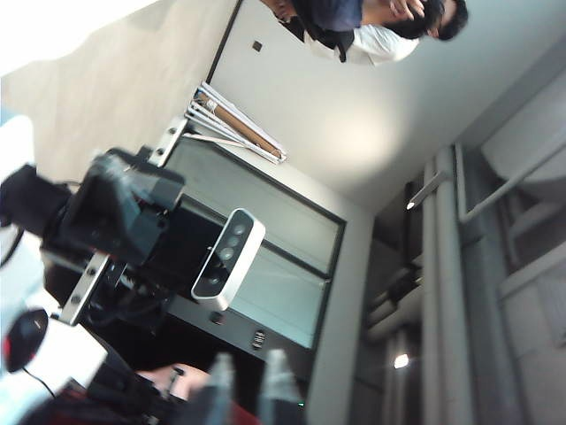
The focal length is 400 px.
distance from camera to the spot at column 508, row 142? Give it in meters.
3.71 metres
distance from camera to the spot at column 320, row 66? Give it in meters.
3.94 metres
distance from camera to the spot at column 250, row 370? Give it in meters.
3.35 metres
